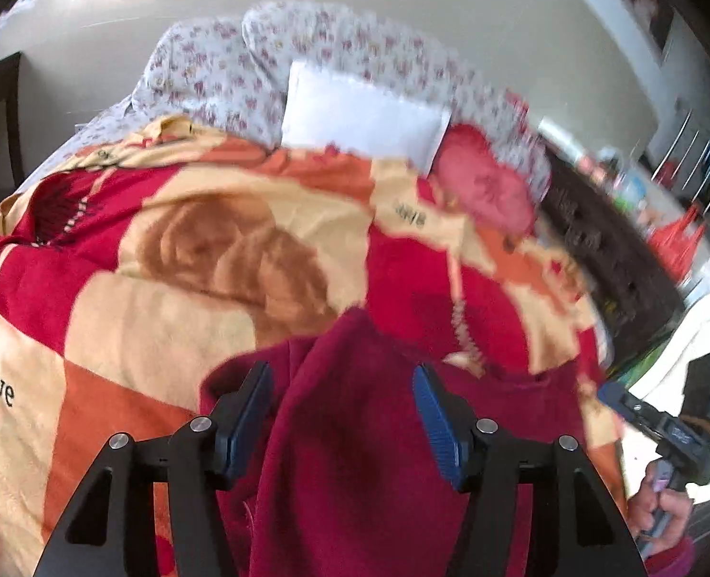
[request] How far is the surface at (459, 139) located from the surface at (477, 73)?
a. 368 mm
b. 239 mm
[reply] b
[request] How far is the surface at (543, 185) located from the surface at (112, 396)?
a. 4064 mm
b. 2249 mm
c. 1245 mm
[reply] c
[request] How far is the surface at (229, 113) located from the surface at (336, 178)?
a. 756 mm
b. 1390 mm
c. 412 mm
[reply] c
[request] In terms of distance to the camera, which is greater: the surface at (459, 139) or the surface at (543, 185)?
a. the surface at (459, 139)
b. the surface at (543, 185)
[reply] b
